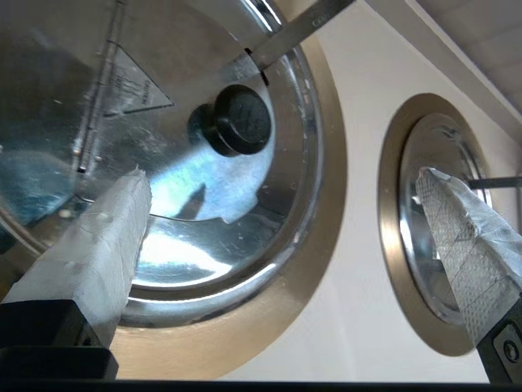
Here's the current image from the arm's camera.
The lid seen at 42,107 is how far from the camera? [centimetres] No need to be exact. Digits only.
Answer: 17
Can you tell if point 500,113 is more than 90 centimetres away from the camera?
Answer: No.
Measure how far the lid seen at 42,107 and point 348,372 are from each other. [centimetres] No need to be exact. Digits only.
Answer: 27
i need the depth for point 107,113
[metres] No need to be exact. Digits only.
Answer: 0.19
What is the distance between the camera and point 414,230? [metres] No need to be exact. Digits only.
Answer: 0.36
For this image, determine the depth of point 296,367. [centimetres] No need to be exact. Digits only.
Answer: 24
